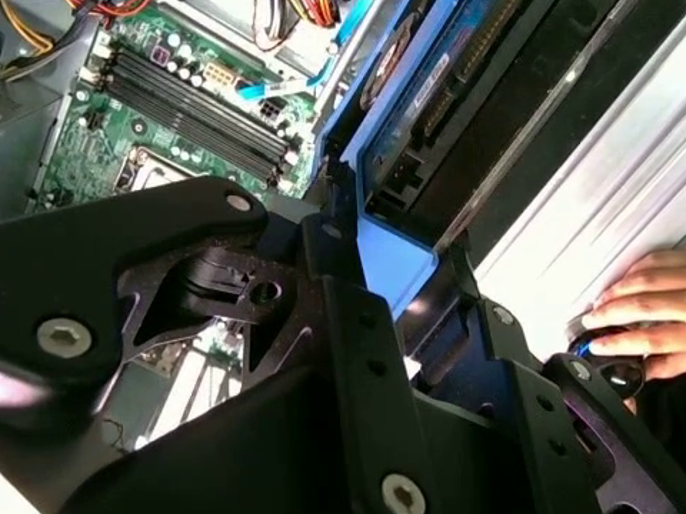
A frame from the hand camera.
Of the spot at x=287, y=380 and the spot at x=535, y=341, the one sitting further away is the spot at x=535, y=341.
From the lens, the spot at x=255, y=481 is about 0.066 m away.
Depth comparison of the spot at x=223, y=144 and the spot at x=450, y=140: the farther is the spot at x=223, y=144.
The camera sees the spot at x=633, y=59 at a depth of 0.223 m.
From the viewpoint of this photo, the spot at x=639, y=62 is 0.223 m away.
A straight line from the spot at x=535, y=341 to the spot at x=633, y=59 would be 0.327 m long.
